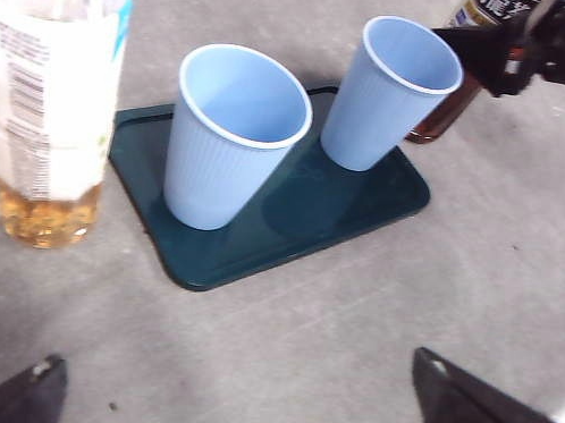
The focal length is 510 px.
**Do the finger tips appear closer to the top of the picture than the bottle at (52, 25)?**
no

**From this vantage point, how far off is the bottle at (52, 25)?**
19.9 cm

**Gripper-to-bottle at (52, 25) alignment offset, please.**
7.3 cm left / 7.9 cm up

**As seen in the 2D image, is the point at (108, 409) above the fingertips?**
no

